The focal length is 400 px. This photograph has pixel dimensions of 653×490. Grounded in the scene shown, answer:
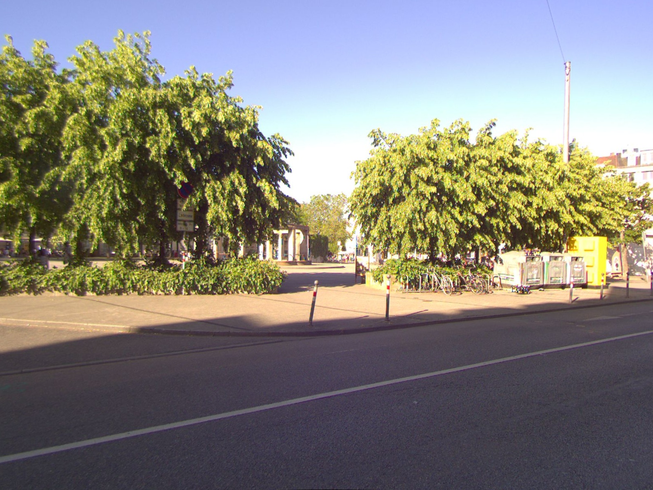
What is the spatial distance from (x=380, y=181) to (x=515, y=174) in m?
6.26

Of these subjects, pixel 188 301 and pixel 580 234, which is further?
pixel 580 234

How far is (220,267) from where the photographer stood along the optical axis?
14.4 m

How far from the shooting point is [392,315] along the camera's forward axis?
9938 millimetres

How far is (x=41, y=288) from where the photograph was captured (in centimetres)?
1262

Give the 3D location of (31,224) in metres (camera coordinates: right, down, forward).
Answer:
(-9.36, -0.61, 12.90)

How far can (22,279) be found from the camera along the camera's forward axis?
12354 mm

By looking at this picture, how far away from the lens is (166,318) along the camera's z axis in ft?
29.1

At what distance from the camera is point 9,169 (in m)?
11.4

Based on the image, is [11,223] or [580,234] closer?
[11,223]

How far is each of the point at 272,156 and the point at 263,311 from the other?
7.14 meters

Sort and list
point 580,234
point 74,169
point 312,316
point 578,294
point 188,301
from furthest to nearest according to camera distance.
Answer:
point 580,234 > point 578,294 > point 74,169 > point 188,301 > point 312,316

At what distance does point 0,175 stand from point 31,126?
2076 millimetres

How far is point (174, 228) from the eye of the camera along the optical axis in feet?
49.1

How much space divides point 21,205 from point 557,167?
69.3 feet

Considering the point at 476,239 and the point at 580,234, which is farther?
the point at 580,234

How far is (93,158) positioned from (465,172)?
13.3 metres

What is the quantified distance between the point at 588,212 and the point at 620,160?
212 feet

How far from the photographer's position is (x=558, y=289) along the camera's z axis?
54.9ft

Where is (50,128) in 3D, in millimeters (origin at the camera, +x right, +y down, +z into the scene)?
(-7976, -3242, 11766)

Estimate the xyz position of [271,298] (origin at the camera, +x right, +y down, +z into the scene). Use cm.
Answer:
(-172, 160, 1251)

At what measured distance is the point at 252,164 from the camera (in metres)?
15.3

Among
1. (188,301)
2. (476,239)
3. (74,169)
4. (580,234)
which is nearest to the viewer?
(188,301)
